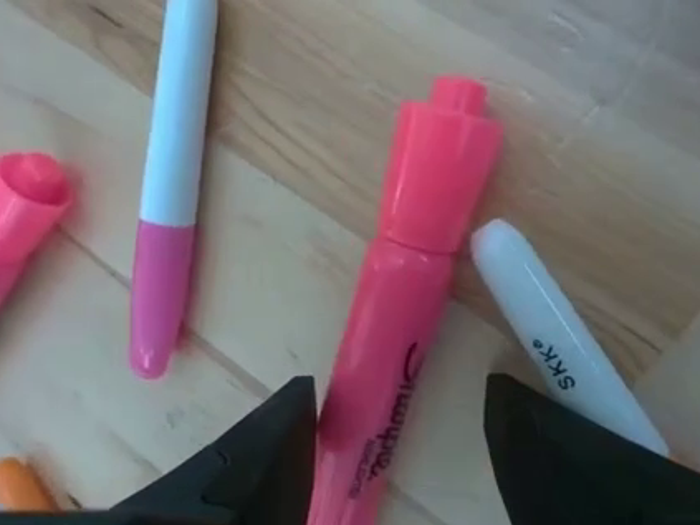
Prompt: I'm the arm. In my wrist camera, how far is the pink marker at column 401, row 315 above or below where I'm pointing?
Response: up 1.9 cm

